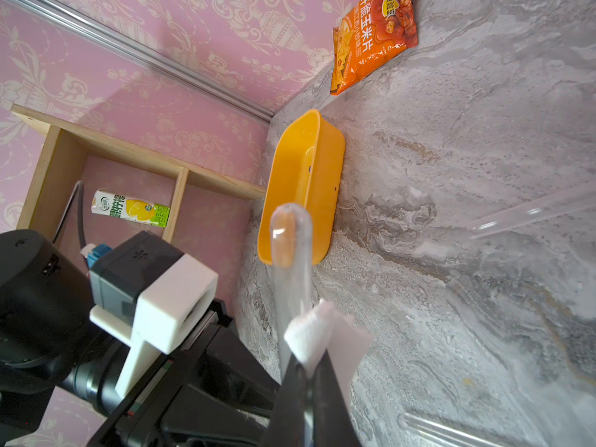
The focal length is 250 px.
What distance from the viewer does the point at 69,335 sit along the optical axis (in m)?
0.166

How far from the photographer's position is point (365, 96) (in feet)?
1.309

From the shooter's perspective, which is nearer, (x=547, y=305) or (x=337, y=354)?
(x=337, y=354)

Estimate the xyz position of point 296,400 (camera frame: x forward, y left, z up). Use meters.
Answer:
(0.069, 0.000, -0.045)

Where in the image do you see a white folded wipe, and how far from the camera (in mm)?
(320,336), 86 mm

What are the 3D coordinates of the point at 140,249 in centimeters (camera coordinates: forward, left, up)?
(12.5, 7.6, -1.2)

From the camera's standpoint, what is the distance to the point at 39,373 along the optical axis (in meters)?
0.172

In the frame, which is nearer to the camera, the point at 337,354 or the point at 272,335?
the point at 337,354

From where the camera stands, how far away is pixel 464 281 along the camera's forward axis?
217 mm

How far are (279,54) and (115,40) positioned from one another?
42.0 centimetres

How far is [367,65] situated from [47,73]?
0.727 meters

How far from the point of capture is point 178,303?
0.374 ft

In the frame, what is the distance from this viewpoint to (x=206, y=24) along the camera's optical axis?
1.793 ft

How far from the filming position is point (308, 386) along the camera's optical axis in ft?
0.248

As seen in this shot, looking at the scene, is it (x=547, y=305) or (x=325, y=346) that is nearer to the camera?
(x=325, y=346)

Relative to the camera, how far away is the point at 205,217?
0.772 metres

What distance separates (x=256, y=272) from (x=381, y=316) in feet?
1.340

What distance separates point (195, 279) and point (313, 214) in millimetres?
254
